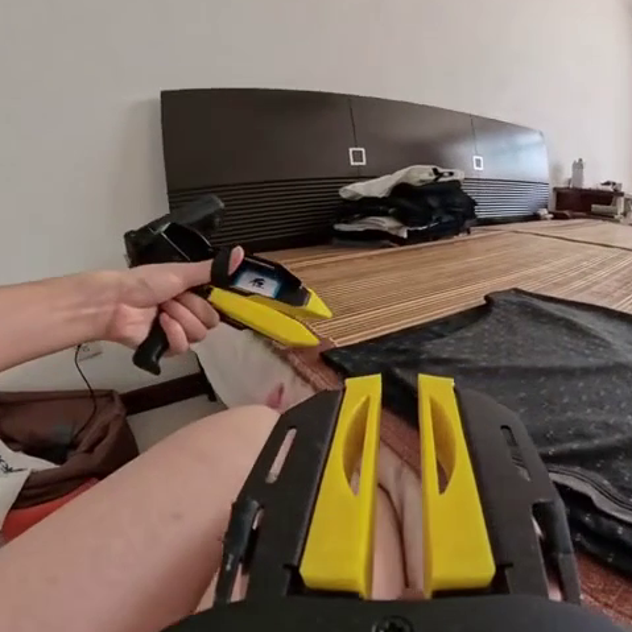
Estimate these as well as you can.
From the camera's point of view, is point (123, 197) more than 0.6 meters away? Answer yes or no.
yes
Between point (364, 155) and point (160, 133), what's the distance (metres)?
0.82
What is the distance between point (329, 202) and point (395, 446), measured point to point (metres)?
1.32
What's the distance to point (329, 202) from the camera position (metres)?
1.48
In this picture, how far from the camera is point (364, 155) (metres)?
1.50
Which one is more distant from the lens: point (160, 133) or point (395, 446)?
point (160, 133)
